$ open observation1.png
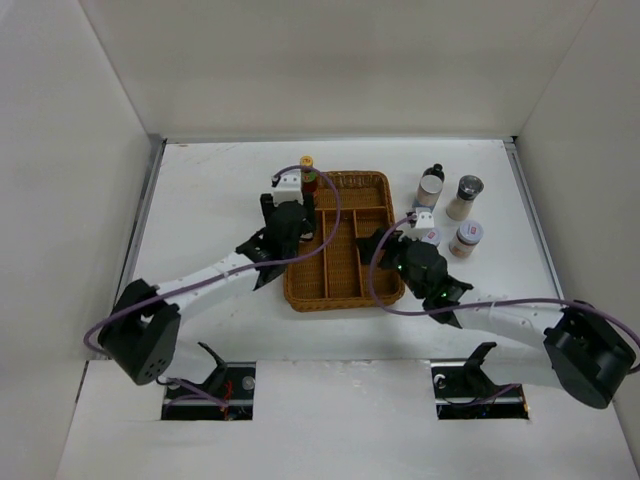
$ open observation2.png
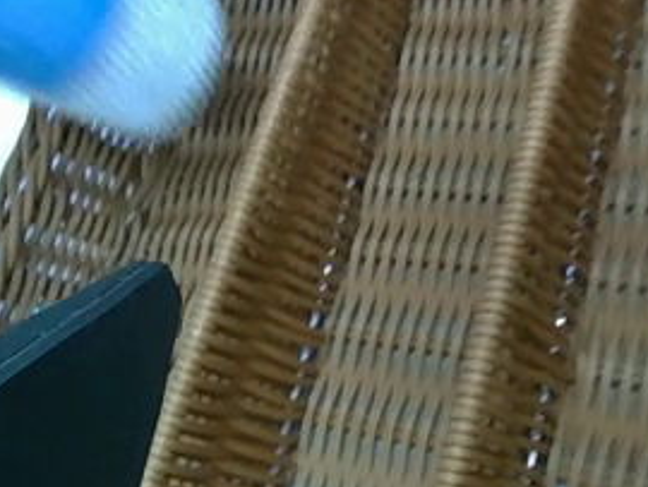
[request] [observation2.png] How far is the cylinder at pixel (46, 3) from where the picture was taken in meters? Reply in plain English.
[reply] Somewhere near 0.253 m.
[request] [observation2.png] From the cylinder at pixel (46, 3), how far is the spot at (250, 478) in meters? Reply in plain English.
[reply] About 0.144 m apart.
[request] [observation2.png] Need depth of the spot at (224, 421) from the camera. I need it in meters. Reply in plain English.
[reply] Maybe 0.276 m.
